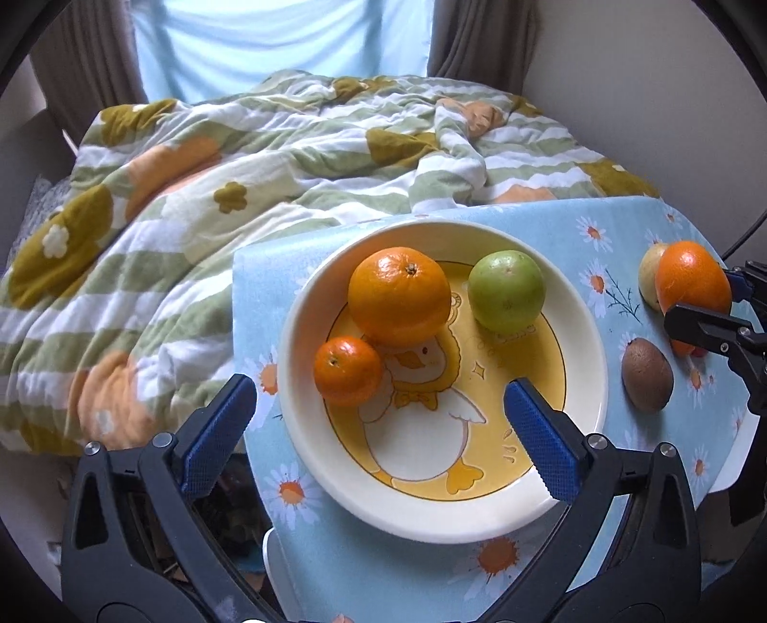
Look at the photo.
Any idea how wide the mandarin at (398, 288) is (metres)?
The mandarin at (398, 288): about 0.055 metres.
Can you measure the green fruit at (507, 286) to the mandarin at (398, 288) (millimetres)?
My estimate is 63 millimetres.
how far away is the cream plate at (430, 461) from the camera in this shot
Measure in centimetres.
Approximately 14.2 centimetres.
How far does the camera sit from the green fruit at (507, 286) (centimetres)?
Around 15.6 centimetres.
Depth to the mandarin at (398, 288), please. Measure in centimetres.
Roughly 14.6 centimetres from the viewpoint.
